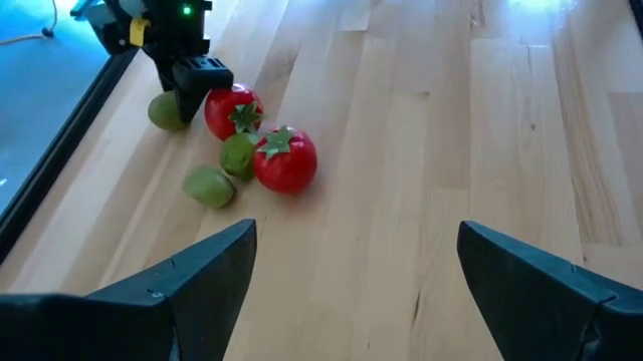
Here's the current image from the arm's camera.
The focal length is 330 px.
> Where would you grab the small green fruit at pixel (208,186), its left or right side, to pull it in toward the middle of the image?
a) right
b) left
a)
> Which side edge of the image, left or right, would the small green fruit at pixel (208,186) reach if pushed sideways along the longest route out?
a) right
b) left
a)
